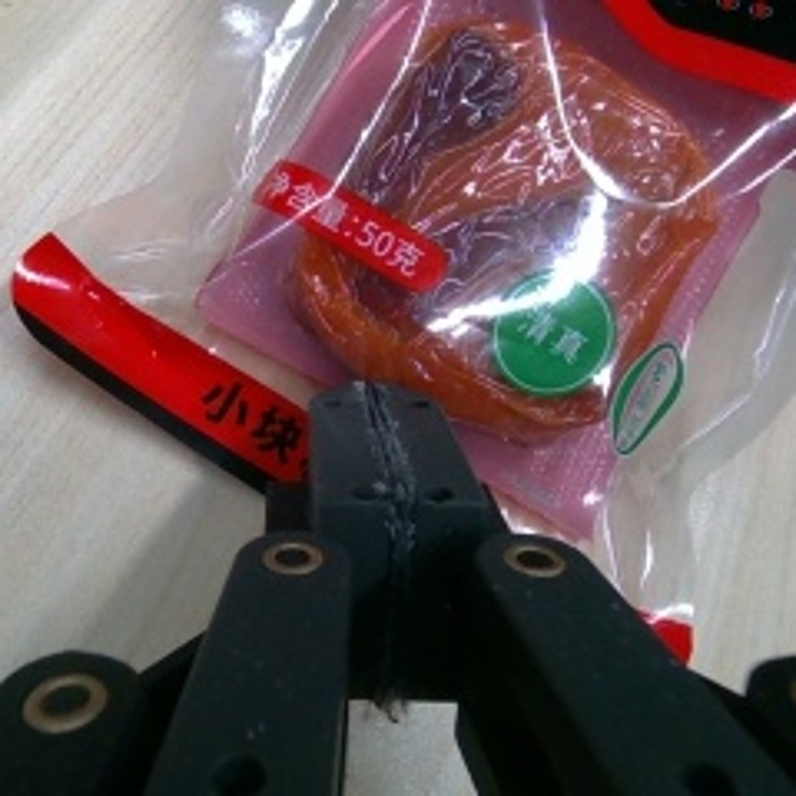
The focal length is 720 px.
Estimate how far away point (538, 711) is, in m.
0.055
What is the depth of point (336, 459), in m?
0.081
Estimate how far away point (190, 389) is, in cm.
11.0
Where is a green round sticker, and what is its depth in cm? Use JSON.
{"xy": [555, 330], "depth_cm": 11.4}
